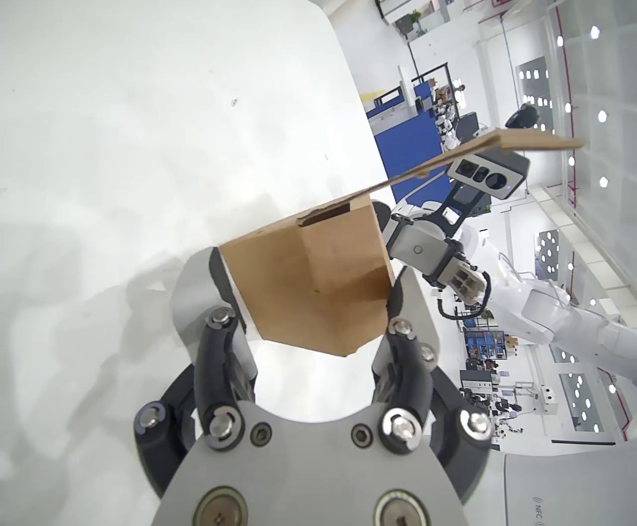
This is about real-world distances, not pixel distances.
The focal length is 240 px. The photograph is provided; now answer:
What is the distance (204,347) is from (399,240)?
0.735ft

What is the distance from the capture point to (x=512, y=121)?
1.77 metres

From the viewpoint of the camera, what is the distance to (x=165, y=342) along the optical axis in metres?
0.13

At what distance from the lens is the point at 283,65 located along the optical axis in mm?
277

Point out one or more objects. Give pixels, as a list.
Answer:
- white casing (556, 490)

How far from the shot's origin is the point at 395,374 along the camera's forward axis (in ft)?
0.24

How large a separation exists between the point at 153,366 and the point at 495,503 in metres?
0.49

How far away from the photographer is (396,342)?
8.2 cm

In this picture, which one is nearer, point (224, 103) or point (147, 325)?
point (147, 325)

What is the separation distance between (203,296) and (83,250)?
0.07 m

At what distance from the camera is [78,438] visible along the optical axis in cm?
9.3

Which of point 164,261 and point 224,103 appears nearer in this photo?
point 164,261

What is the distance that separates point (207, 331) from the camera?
79mm

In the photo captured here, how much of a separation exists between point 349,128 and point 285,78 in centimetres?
18.2

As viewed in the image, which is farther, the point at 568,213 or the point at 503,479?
the point at 568,213

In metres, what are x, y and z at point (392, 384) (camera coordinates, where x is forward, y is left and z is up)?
(0.073, -0.026, -0.036)

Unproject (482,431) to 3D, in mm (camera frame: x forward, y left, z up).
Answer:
(64, -50, -46)

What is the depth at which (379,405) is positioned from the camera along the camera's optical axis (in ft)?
0.21
